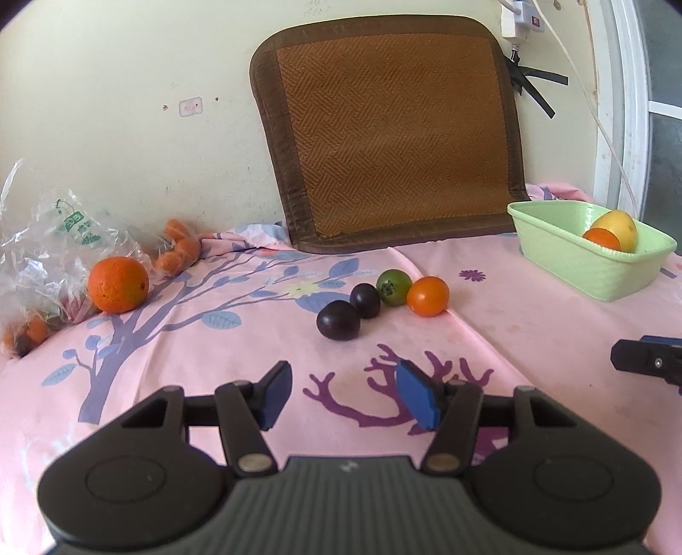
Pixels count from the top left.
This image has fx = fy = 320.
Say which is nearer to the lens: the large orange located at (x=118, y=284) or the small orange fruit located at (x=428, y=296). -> the small orange fruit
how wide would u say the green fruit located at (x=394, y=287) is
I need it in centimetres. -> 2.5 centimetres
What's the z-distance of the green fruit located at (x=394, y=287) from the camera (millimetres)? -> 236 millimetres
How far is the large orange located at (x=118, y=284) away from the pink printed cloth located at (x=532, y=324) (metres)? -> 0.373 metres
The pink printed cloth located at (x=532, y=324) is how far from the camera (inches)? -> 8.1 inches
